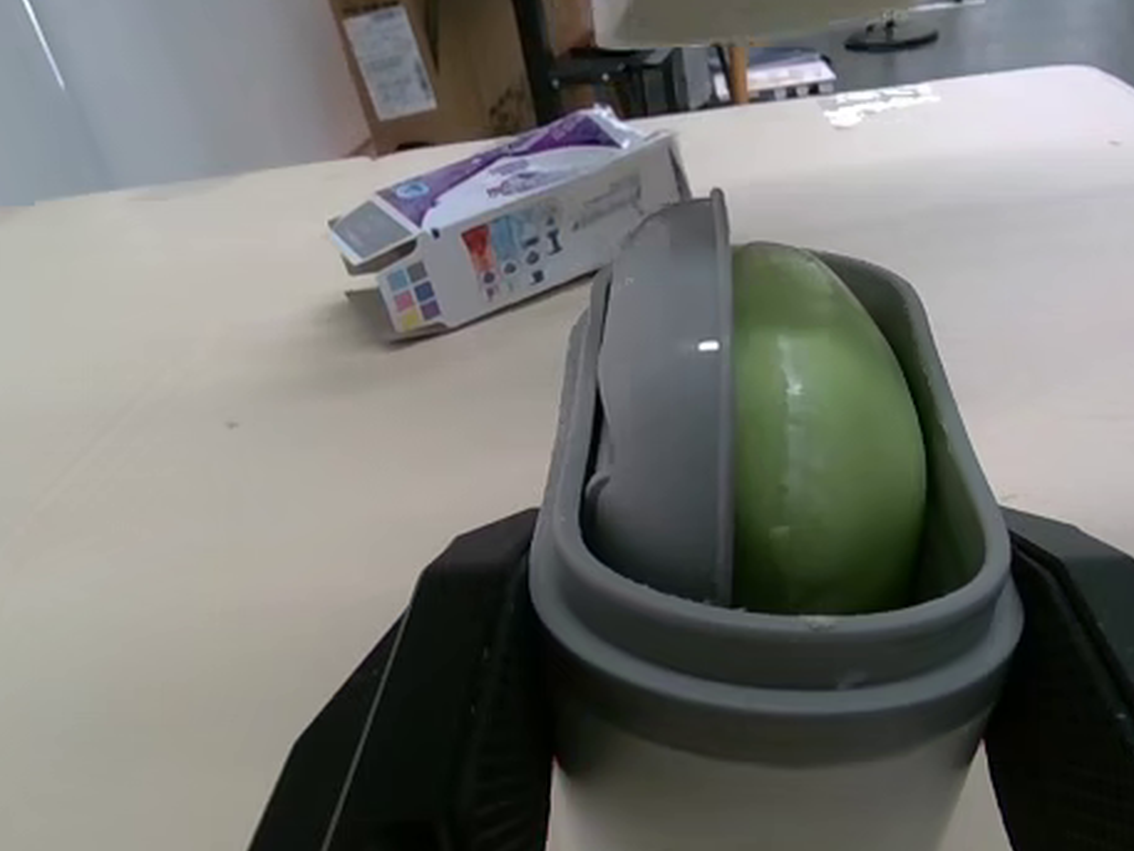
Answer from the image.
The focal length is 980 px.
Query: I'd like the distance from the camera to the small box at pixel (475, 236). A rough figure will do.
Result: 32 cm
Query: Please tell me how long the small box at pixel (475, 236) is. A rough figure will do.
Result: 11 cm
